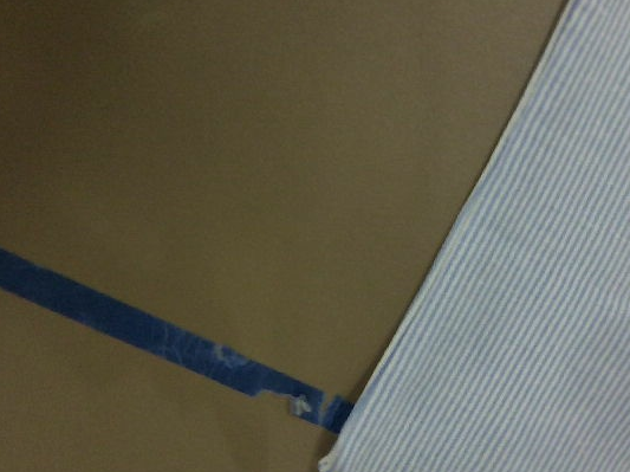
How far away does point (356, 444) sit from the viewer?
0.539ft

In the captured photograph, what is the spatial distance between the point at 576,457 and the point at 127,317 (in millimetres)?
143

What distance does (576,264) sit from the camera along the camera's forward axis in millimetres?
164

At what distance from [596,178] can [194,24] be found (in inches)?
4.85

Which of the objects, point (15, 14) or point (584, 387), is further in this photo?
point (584, 387)

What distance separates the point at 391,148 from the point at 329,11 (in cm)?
4.1

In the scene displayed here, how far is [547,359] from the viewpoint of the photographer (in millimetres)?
166

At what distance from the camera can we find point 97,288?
15.2cm

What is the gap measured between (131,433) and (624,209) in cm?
15.9

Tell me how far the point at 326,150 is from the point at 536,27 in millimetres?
70

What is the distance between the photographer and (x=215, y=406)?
15.9 centimetres

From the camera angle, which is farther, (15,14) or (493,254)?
(493,254)

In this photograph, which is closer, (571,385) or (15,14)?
(15,14)

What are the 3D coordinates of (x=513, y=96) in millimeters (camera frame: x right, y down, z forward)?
(58, -40, 156)

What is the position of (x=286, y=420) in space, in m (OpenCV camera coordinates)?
(-0.008, 0.054, 0.162)

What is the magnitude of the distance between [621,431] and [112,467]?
0.154 m

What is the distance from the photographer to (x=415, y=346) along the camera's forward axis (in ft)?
0.533

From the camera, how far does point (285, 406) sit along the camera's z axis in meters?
0.162

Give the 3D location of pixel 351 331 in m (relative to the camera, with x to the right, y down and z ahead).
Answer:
(0.011, 0.028, 0.161)

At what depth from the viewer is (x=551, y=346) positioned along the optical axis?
16.6cm

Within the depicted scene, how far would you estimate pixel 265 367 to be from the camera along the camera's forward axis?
159 mm
